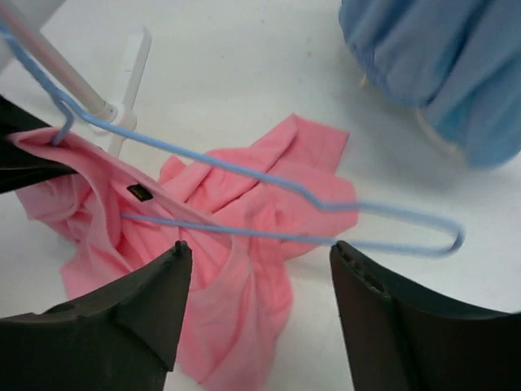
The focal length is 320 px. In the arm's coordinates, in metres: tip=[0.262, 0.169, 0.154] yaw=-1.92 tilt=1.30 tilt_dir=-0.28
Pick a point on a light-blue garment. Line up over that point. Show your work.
Light-blue garment: at (444, 57)
Going straight down, the gripper lands at: (307, 300)
Offset right in the image ≈ 0.113 m
Offset up in the image ≈ 0.120 m
Image right, in the arm's axes = (cos(yaw), sin(yaw)) = (cos(-1.92), sin(-1.92)) = (-0.342, -0.940)
Image up, in the arm's axes = (-sin(yaw), cos(yaw)) = (0.940, -0.342)
Move = offset right × image right + offset up × image up = 0.113 × (-0.342, -0.940) + 0.120 × (0.940, -0.342) = (0.074, -0.147) m
Target = tip + move = (0.262, 0.169) + (0.074, -0.147) = (0.336, 0.022) m
Length of the move = √(0.074² + (-0.147)²) = 0.165 m
Lined up to begin with (within 0.02 m)? 0.165 ≥ 0.02, so no
